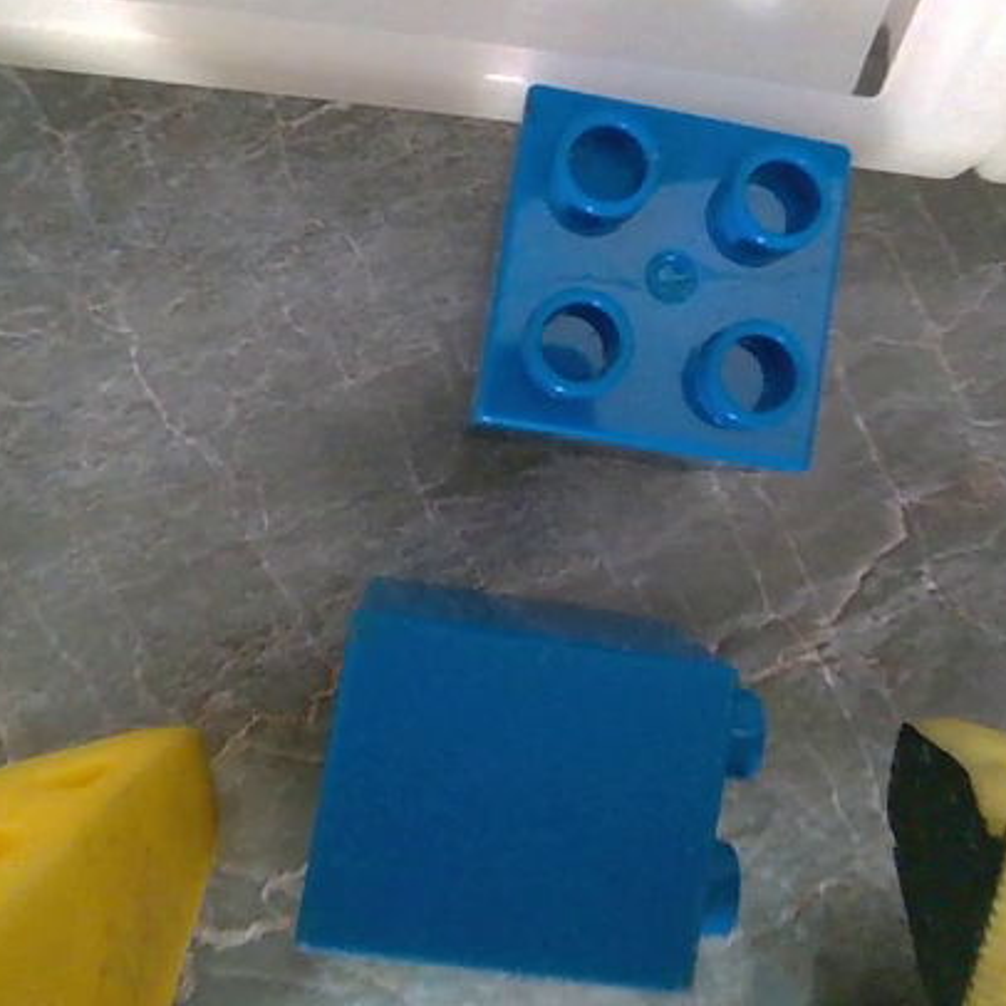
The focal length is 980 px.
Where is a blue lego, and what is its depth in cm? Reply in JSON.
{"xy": [533, 756], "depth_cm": 9.2}
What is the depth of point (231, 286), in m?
0.12
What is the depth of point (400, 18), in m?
0.10
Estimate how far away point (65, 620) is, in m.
0.12
